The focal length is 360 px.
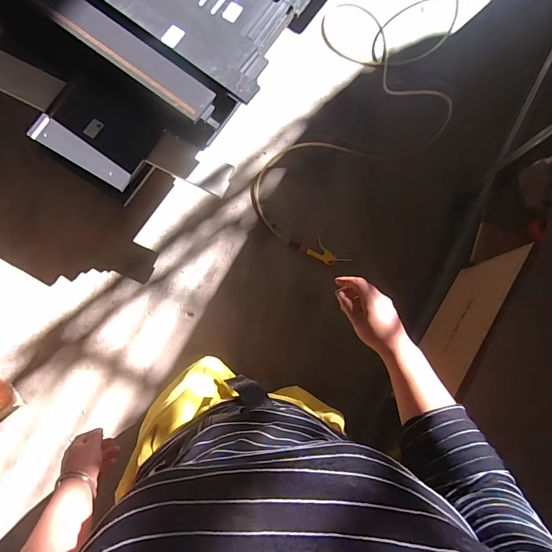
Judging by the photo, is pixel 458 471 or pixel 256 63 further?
pixel 256 63

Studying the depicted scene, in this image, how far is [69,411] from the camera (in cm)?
128.1

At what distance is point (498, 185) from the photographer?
119.3 cm

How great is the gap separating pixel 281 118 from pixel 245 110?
151 mm

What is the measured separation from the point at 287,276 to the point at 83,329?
793 mm

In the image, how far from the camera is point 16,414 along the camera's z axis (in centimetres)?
125.8

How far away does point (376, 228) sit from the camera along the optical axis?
1619 mm

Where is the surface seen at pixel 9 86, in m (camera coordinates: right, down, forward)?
(-0.843, -0.597, 1.180)

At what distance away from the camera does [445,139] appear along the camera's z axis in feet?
4.69

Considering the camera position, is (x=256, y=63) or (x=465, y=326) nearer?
(x=465, y=326)

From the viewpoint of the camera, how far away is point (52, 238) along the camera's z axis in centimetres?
137.6

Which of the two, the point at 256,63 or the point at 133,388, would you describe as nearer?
the point at 256,63

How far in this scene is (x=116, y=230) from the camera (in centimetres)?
138.2

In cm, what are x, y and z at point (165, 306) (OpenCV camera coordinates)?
(-41.8, 11.7, 137.5)

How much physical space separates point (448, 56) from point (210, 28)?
3.256 feet

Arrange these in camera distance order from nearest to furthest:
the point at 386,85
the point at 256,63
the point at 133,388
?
the point at 256,63
the point at 133,388
the point at 386,85

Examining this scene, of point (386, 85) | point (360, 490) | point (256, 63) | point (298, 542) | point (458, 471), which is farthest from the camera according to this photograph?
point (386, 85)

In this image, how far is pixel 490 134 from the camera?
131.9 cm

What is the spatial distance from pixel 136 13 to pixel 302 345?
4.050ft

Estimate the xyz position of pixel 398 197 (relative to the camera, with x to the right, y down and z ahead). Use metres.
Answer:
(0.532, -0.339, 1.577)

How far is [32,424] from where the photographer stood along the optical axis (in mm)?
1271

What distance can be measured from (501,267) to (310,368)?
0.80 meters

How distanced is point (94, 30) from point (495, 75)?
1403 millimetres
